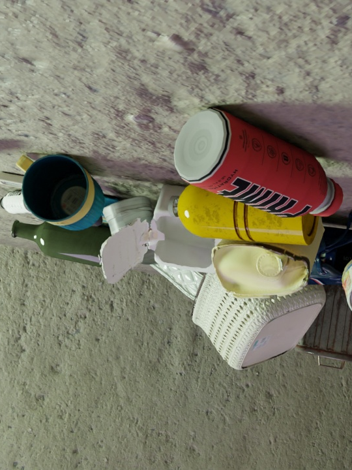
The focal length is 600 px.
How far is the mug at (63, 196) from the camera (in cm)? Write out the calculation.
Edges: (22, 194), (104, 194)
Real span ≈ 10.5 cm
Span in the image = 104 − 22 = 82 px
Distance from the camera = focal length × real span ÷ span in the image = 600 × 10.5 ÷ 82 = 76.8 cm
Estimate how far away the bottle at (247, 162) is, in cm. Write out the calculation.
Edges: (178, 135), (342, 201)
Real span ≈ 15.3 cm
Span in the image = √((342 − 178)² + (201 − 135)²) = 177 px
Distance from the camera = focal length × real span ÷ span in the image = 600 × 15.3 ÷ 177 = 51.9 cm
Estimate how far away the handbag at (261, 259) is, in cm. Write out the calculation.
Edges: (212, 262), (322, 238)
Real span ≈ 13.6 cm
Span in the image = √((322 − 212)² + (262 − 238)²) = 113 px
Distance from the camera = focal length × real span ÷ span in the image = 600 × 13.6 ÷ 113 = 72.2 cm
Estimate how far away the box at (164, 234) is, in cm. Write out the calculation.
Edges: (101, 246), (214, 246)
Real span ≈ 14.9 cm
Span in the image = 214 − 101 = 113 px
Distance from the camera = focal length × real span ÷ span in the image = 600 × 14.9 ÷ 113 = 79.1 cm
